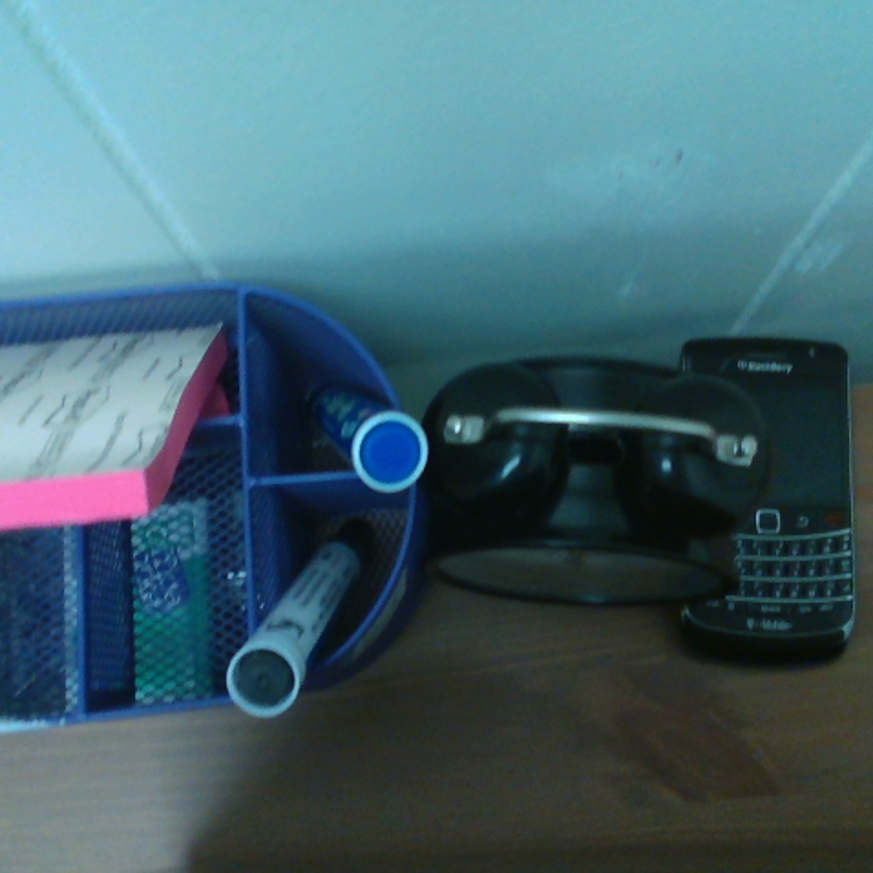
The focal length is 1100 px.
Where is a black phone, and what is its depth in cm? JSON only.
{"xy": [793, 603], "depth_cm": 35.2}
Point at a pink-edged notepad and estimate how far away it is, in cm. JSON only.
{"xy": [53, 433], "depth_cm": 26.4}
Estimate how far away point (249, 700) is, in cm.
25.3
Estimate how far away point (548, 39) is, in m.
0.208
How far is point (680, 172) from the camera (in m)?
0.267
